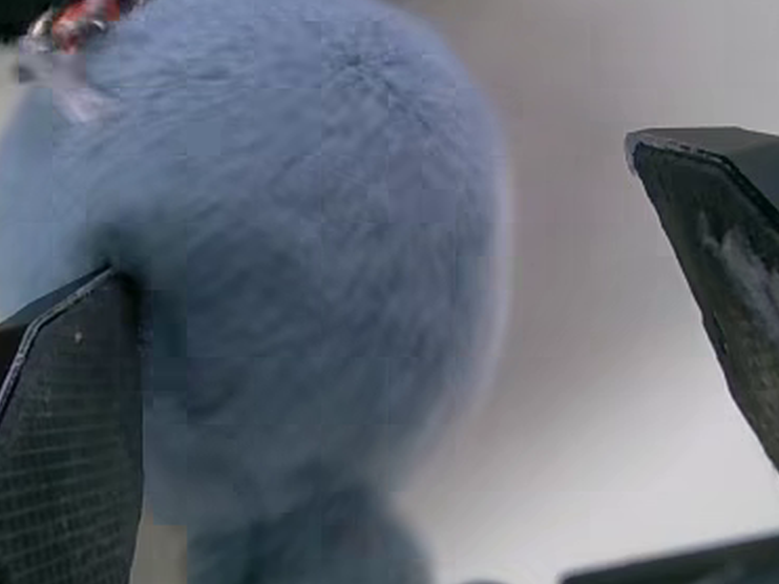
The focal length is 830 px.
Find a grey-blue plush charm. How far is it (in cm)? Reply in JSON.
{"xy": [286, 167], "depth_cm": 9.5}
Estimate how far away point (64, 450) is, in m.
0.077
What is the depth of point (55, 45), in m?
0.109
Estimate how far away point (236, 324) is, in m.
0.096
